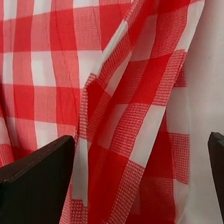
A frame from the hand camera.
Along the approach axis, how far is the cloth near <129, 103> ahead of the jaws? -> roughly 2.3 centimetres
